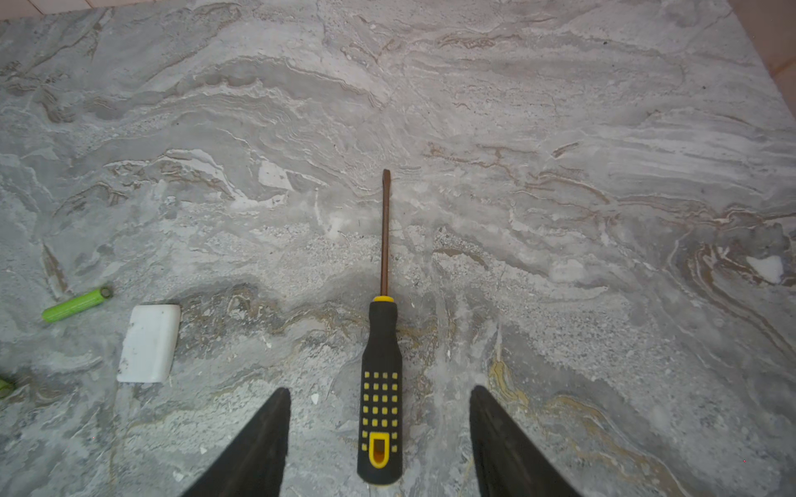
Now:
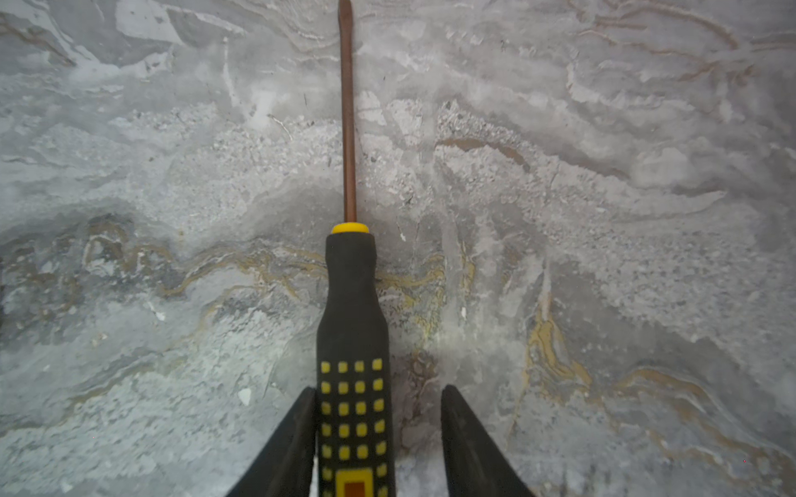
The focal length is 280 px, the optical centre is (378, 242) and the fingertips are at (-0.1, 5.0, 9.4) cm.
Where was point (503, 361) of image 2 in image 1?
[473, 386]
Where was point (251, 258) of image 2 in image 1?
[324, 313]
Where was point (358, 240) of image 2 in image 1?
[388, 305]
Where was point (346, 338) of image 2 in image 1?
[380, 360]
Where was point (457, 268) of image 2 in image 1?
[445, 325]
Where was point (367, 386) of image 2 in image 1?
[388, 387]
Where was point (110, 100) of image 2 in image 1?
[251, 219]
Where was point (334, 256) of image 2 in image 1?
[374, 314]
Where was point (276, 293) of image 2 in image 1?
[337, 334]
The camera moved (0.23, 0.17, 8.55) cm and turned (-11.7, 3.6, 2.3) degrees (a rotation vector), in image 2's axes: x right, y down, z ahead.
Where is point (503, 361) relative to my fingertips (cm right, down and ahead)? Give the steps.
Same point in image 1: (473, 386)
Lens distortion: small
With the camera's turn undone = (473, 386) rotated by (11.7, -3.6, -2.3) degrees = (451, 315)
Parallax in x = 451 − 503 = -52 px
Pixels from centre = 451 − 378 = 73 px
Depth = (focal length × move right − pixels from centre × move ahead) / parallax = (280 × 0.23 − 73 × 8.55) / (-52) = (64.4 − 624.15) / (-52) = -559.75 / (-52) = 10.8 cm
Right of the camera ≈ 4.9 cm
Down from the camera ≈ 4.3 cm
From the fingertips = (right, down, depth) − fingertips = (4.9, 4.3, 10.8) − (-0.1, 5.0, 9.4) = (5.0, -0.7, 1.4) cm
Between the fingers? maybe
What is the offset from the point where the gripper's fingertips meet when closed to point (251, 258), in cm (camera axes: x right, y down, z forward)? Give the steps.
Same point in image 1: (324, 313)
Lens distortion: small
With the camera's turn undone = (324, 313) rotated by (11.7, -3.6, -2.3) degrees = (309, 257)
Parallax in x = 309 − 251 = 58 px
Pixels from centre = 309 − 378 = -69 px
Depth = (focal length × move right − pixels from centre × move ahead) / parallax = (280 × 0.23 − (-69) × 8.55) / 58 = (64.4 − (-589.95)) / 58 = 654.35 / 58 = 11.3 cm
Right of the camera = (x − centre x) × depth / focal length = (251 − 378) × 11.3 / 280 = -5.1 cm
Down from the camera = (y − centre y) × depth / focal length = (258 − 242) × 11.3 / 280 = 0.6 cm
From the fingertips = (right, down, depth) − fingertips = (-5.1, 0.6, 11.3) − (-0.1, 5.0, 9.4) = (-5.0, -4.4, 1.9) cm
Between the fingers? no
